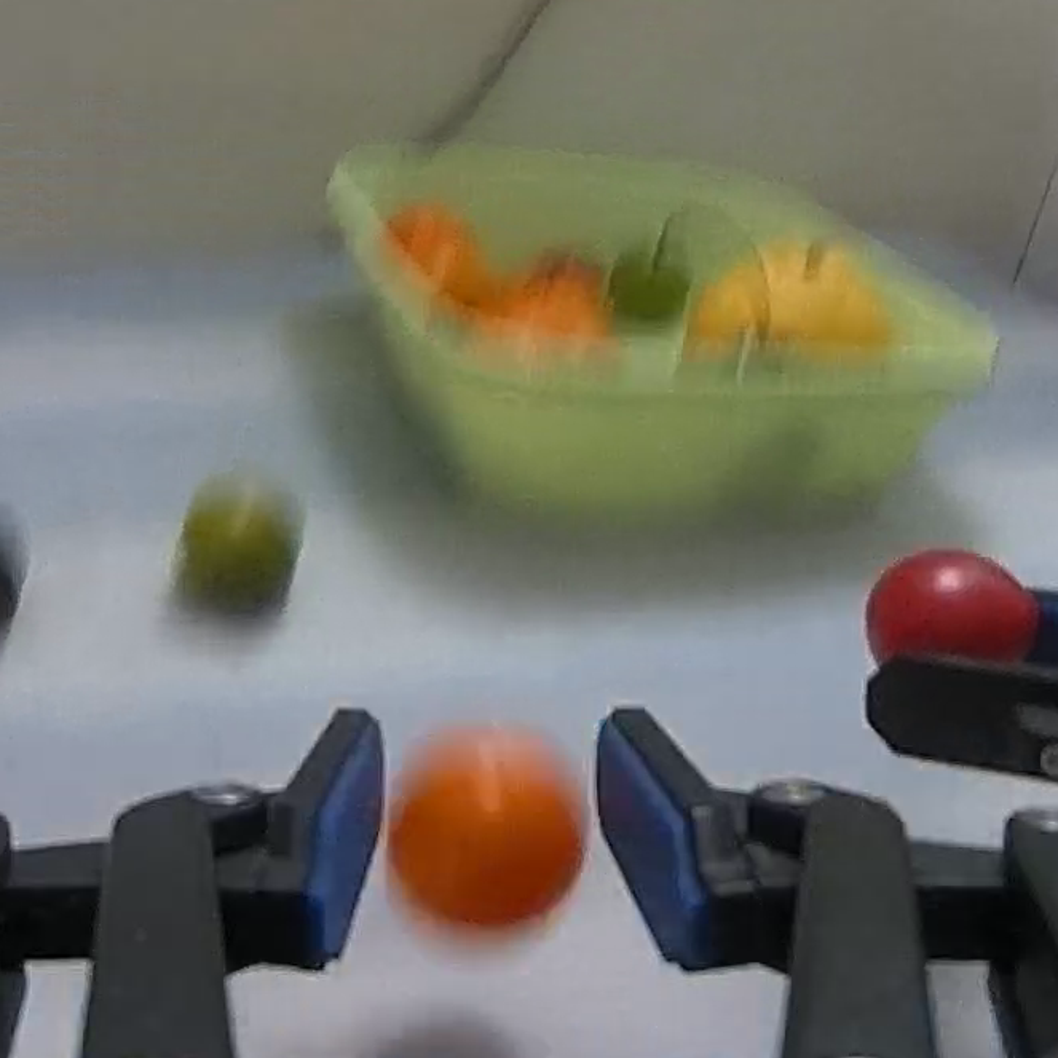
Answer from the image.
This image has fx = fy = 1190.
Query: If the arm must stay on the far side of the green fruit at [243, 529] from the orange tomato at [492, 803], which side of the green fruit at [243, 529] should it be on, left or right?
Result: left
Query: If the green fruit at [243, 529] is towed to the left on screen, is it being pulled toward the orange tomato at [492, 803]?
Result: no
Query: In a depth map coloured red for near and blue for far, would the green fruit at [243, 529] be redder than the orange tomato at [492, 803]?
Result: no
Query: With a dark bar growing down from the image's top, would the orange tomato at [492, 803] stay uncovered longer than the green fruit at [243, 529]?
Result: yes
